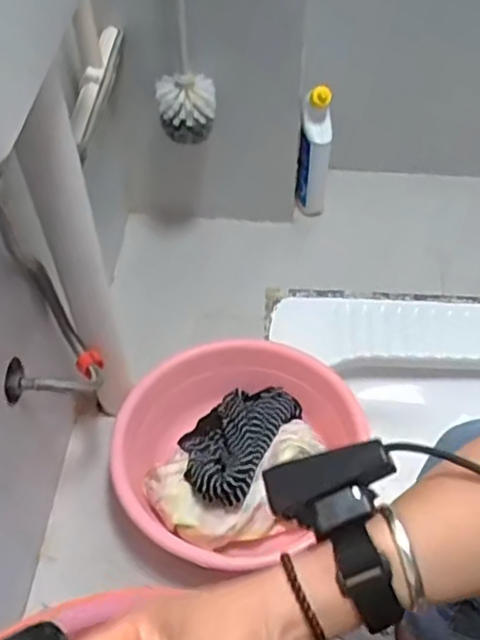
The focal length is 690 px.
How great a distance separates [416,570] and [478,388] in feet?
2.376

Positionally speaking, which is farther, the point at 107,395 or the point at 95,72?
the point at 107,395

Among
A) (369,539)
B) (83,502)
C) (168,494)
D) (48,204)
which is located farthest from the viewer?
(83,502)

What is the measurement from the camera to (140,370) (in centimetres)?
113.5

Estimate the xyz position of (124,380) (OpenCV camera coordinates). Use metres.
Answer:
(-0.152, 0.081, 0.921)

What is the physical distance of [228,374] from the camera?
3.002ft

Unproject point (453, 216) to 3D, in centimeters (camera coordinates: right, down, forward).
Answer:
(40.4, -19.4, 128.8)

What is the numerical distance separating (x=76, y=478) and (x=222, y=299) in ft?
1.176

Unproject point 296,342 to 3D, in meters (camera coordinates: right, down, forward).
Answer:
(0.089, 0.036, 1.077)

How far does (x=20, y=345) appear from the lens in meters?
0.742

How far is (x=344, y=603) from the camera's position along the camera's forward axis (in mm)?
343

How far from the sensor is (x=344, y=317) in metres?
1.068

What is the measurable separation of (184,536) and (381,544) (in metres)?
0.470

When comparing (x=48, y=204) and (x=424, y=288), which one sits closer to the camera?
(x=48, y=204)

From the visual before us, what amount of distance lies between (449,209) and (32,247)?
82.2 cm

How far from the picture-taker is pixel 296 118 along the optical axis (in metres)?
1.158

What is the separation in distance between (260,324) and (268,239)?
190mm

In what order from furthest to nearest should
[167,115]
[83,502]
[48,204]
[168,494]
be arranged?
1. [167,115]
2. [83,502]
3. [168,494]
4. [48,204]

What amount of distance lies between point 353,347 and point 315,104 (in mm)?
377

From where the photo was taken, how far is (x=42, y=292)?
778 millimetres

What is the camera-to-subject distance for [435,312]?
1056mm

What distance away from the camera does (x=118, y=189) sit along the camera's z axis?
1.104 meters

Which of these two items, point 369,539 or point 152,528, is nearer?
point 369,539
